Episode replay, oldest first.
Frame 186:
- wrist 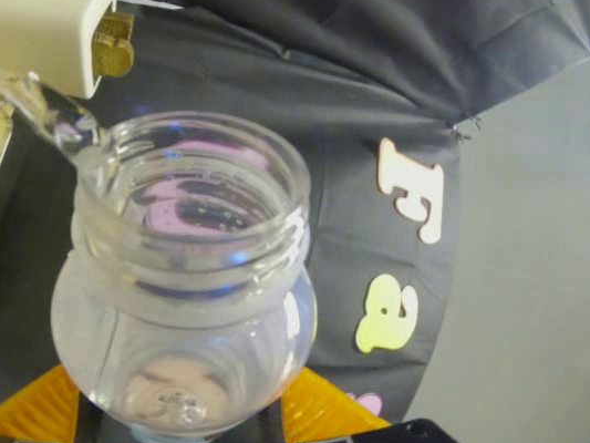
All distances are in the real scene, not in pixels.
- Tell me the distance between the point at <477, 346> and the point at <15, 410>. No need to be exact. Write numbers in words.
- Fifty-six inches.
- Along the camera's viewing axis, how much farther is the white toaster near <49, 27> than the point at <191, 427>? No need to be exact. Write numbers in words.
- Eight inches.
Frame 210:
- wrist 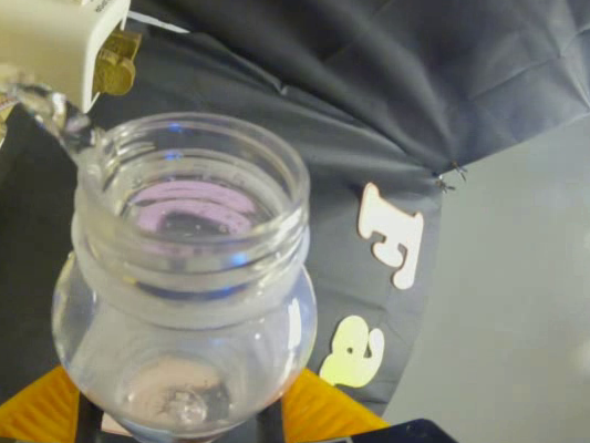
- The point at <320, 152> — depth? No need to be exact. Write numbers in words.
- Forty-one inches.
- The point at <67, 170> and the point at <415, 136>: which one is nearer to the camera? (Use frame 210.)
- The point at <67, 170>.
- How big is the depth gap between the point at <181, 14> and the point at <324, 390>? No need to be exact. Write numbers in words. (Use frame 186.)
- Twenty-eight inches.
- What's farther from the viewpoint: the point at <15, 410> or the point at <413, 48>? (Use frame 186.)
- The point at <413, 48>.
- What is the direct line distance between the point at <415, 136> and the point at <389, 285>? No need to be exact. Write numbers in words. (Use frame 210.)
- Twenty-three inches.
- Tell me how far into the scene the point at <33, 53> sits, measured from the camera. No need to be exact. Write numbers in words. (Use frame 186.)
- Twelve inches.
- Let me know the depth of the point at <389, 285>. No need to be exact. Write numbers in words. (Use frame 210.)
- Forty-three inches.
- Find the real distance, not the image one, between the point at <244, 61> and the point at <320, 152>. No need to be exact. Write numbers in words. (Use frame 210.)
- Fifteen inches.
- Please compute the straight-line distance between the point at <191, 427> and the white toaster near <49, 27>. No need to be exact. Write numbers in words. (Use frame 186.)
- Seventeen inches.
